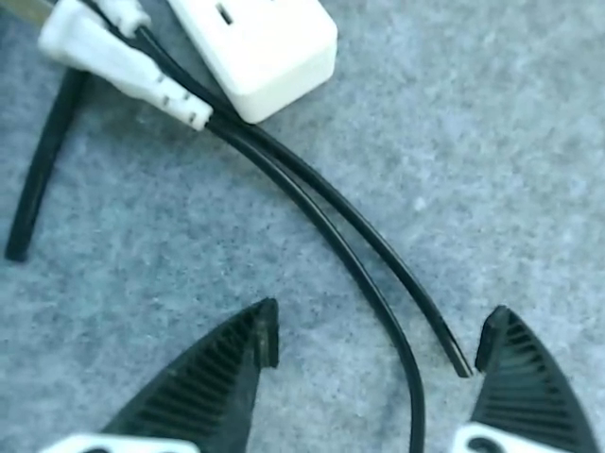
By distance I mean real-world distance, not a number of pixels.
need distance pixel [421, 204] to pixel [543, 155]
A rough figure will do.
approx. 4 cm
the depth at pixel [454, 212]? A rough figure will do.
approx. 13 cm
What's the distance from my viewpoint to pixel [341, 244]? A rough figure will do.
approx. 12 cm
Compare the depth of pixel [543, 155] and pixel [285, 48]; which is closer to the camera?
pixel [285, 48]
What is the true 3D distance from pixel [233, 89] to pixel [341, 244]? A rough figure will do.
approx. 5 cm
